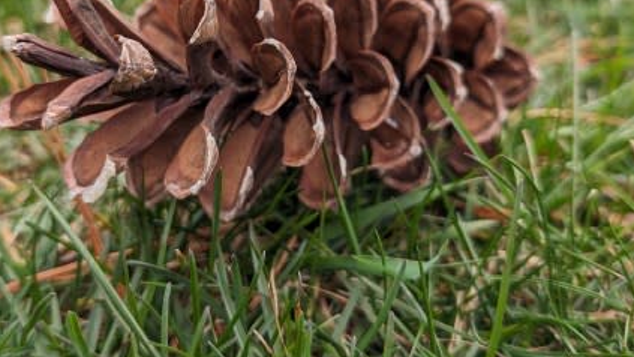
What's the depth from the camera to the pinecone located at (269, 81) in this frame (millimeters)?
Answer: 266 mm
